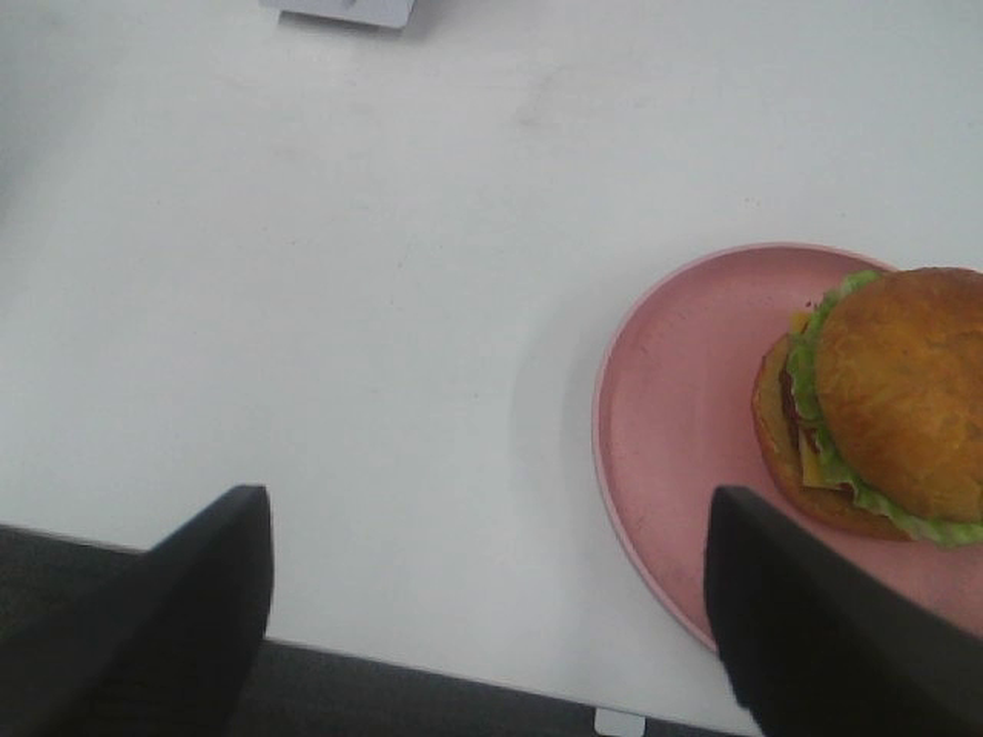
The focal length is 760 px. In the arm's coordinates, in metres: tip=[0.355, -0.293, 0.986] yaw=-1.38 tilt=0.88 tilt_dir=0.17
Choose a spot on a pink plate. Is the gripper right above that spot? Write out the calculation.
Pink plate: pixel (678, 416)
Going straight down, the gripper lands at: (470, 684)
Error right in the picture ≈ 0.100 m
Error up in the picture ≈ 0.116 m
Picture right, in the arm's axes = (cos(yaw), sin(yaw)) = (cos(-1.38), sin(-1.38)) = (0.190, -0.982)
Picture up, in the arm's axes = (-sin(yaw), cos(yaw)) = (0.982, 0.190)
Move = error right * picture right + error up * picture up = 0.100 * (0.190, -0.982) + 0.116 * (0.982, 0.190) = (0.133, -0.076) m
Target = tip + move = (0.355, -0.293) + (0.133, -0.076) = (0.488, -0.369) m
Distance to move = sqrt(0.133^2 + (-0.076)^2) = 0.153 m
Lined up (within 0.02 m)? 0.153 >= 0.02, so no
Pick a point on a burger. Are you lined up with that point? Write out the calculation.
Burger: pixel (885, 406)
Going straight down, the gripper lands at: (470, 684)
Error right in the picture ≈ 0.173 m
Error up in the picture ≈ 0.101 m
Picture right, in the arm's axes = (cos(yaw), sin(yaw)) = (cos(-1.38), sin(-1.38)) = (0.190, -0.982)
Picture up, in the arm's axes = (-sin(yaw), cos(yaw)) = (0.982, 0.190)
Move = error right * picture right + error up * picture up = 0.173 * (0.190, -0.982) + 0.101 * (0.982, 0.190) = (0.132, -0.151) m
Target = tip + move = (0.355, -0.293) + (0.132, -0.151) = (0.487, -0.444) m
Distance to move = sqrt(0.132^2 + (-0.151)^2) = 0.201 m
Lined up (within 0.02 m)? 0.201 >= 0.02, so no
